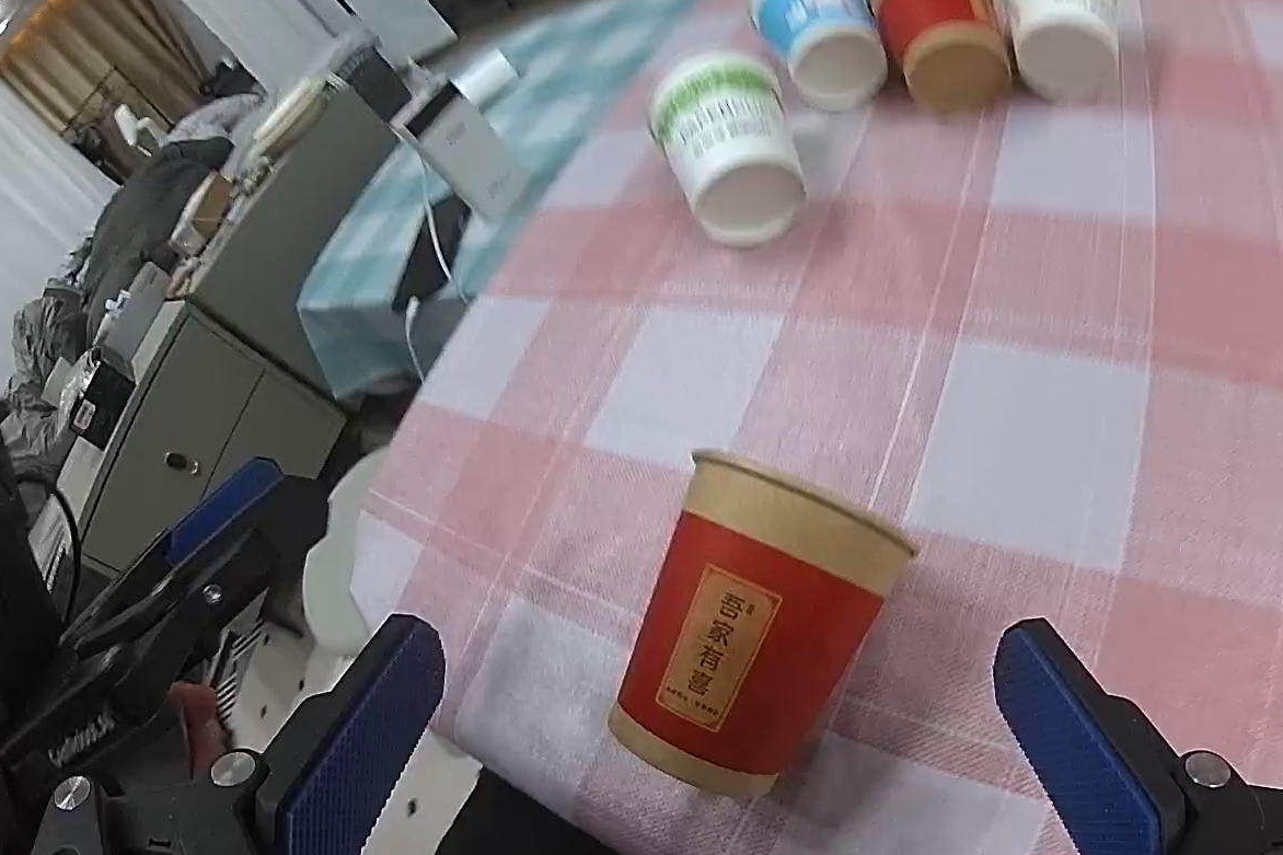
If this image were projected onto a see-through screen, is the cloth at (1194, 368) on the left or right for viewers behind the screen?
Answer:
Left.
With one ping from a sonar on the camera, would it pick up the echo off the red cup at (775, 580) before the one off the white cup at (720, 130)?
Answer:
Yes.
